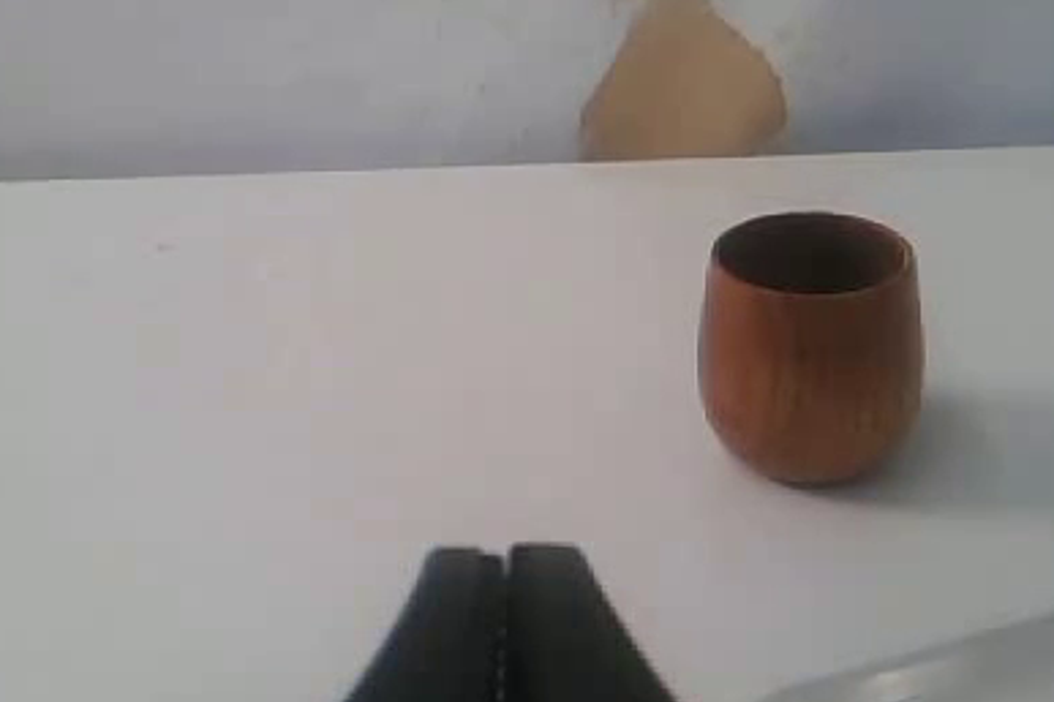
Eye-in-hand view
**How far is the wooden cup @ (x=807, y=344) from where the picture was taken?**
About 41.4 cm

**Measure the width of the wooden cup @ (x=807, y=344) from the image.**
About 6.9 cm

